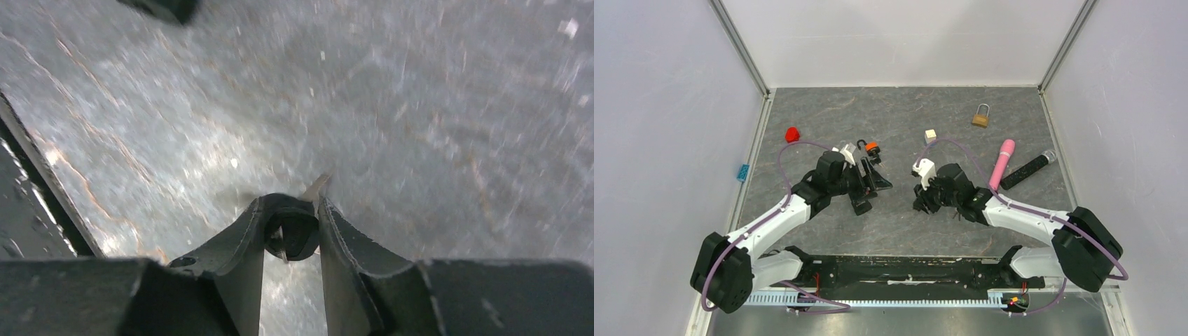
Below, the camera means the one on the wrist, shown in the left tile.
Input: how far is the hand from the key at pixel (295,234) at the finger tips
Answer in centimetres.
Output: 1.5 cm
